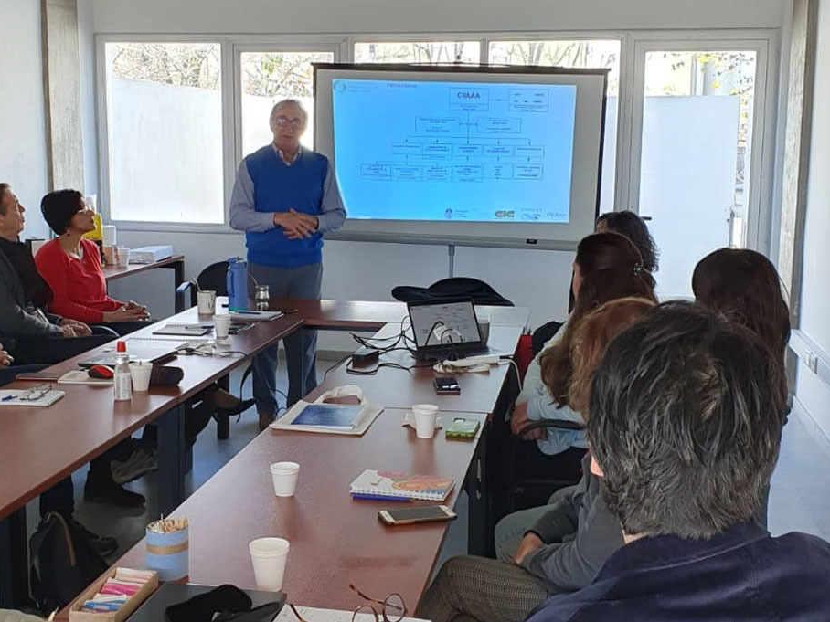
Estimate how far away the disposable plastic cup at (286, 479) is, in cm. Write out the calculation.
Edges: (284, 461), (284, 497)
True size parallel to the image plane: about 8.0 cm
Apparent size = 497 - 461 = 36 px
Focal length: about 1040 px
Distance from the camera = focal length * true size / apparent size = 1040 * 8.0 / 36 = 231.1 cm
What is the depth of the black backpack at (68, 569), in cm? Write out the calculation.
Edges: (56, 513), (56, 612)
True size parallel to the image plane: about 27.3 cm
Apparent size = 612 - 513 = 99 px
Distance from the camera = focal length * true size / apparent size = 1040 * 27.3 / 99 = 286.8 cm
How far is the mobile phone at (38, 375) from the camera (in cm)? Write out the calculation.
Edges: (18, 375), (62, 375)
True size parallel to the image plane: about 15.1 cm
Apparent size = 62 - 18 = 44 px
Distance from the camera = focal length * true size / apparent size = 1040 * 15.1 / 44 = 356.9 cm
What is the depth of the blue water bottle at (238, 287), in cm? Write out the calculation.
Edges: (236, 257), (239, 311)
True size parallel to the image plane: about 24.6 cm
Apparent size = sqrt((239 - 236)^2 + (311 - 257)^2) = 54 px
Distance from the camera = focal length * true size / apparent size = 1040 * 24.6 / 54 = 473.8 cm
